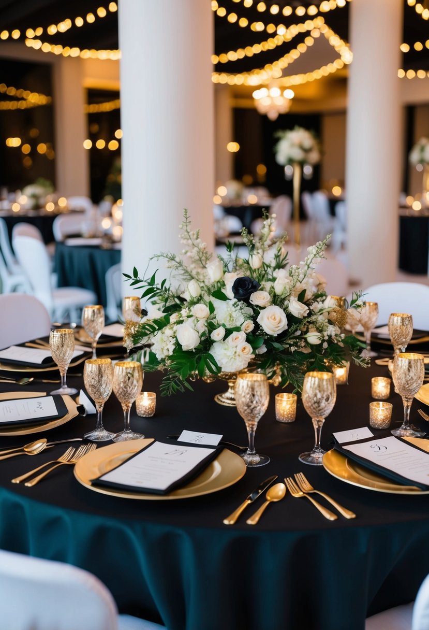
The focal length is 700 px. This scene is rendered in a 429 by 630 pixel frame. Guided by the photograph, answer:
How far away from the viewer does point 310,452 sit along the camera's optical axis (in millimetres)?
1729

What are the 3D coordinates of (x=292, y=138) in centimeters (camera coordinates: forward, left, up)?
(701, -78, 177)

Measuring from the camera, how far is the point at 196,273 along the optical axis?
207cm

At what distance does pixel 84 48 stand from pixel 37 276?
779 centimetres

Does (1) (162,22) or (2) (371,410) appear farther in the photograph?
(1) (162,22)

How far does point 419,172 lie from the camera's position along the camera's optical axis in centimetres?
1673

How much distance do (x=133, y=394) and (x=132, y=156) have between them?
7.63 ft

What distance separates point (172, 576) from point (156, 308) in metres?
0.85

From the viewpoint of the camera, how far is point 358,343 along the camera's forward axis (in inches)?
75.3

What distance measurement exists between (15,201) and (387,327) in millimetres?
8872

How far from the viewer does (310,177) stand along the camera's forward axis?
1881 centimetres

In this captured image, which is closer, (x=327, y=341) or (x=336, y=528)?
(x=336, y=528)

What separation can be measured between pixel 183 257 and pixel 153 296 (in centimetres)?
180

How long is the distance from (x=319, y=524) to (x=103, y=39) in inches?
442

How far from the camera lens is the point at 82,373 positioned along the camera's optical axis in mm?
2471

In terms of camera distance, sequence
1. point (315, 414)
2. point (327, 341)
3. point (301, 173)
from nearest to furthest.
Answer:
point (315, 414) → point (327, 341) → point (301, 173)

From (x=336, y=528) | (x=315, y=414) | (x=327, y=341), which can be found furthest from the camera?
(x=327, y=341)

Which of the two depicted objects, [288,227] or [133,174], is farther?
[288,227]

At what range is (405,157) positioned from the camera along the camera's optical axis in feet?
54.1

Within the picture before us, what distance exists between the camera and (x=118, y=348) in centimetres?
270

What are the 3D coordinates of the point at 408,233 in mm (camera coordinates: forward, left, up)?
(8906, -2473, 1032)

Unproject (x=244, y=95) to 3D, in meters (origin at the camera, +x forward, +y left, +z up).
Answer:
(17.23, -0.74, 5.41)

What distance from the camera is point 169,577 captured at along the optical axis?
1.43 meters
